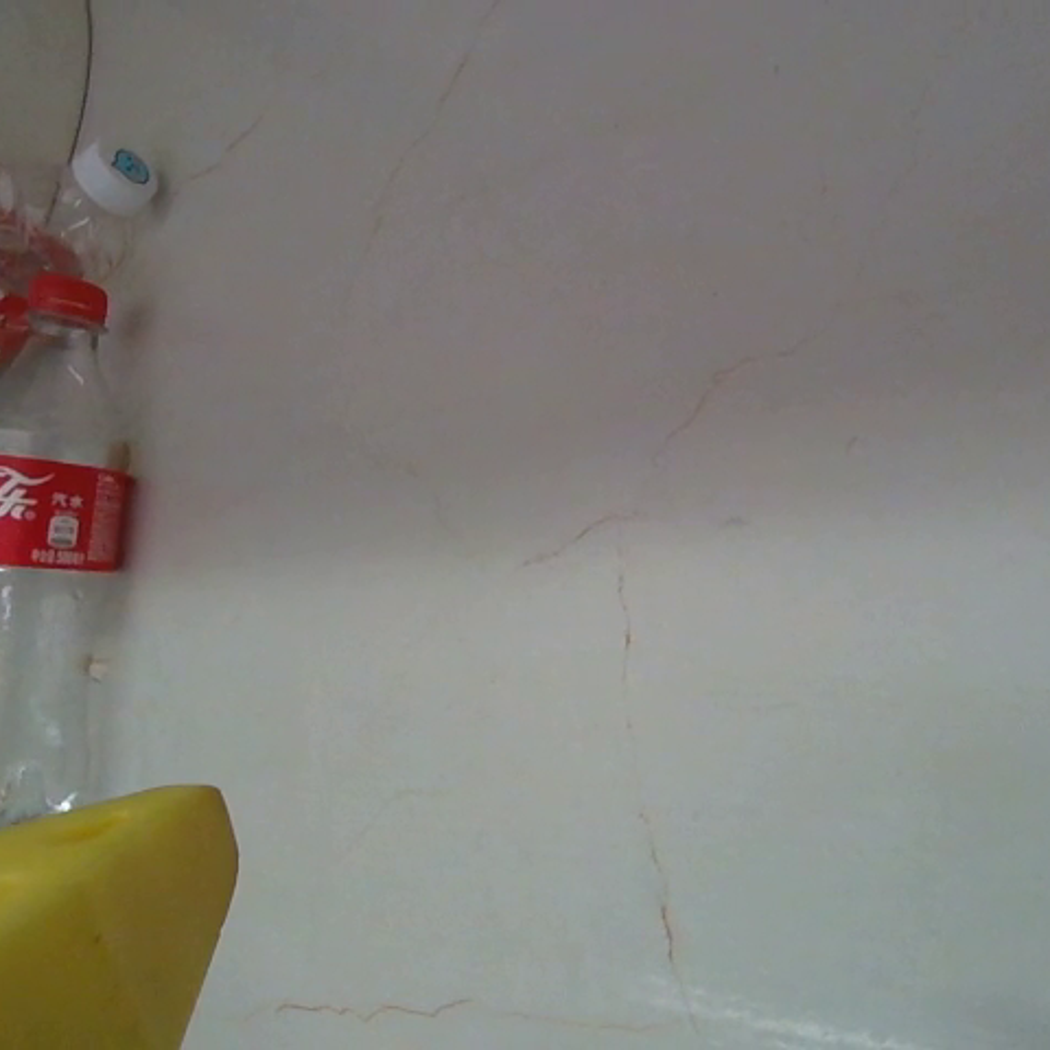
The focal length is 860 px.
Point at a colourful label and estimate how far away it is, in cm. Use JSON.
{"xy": [25, 512], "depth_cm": 34.9}
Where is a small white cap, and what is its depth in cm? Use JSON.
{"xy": [112, 176], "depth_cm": 38.3}
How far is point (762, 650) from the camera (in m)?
0.216
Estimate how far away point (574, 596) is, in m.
0.250
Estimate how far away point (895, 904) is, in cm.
19.2
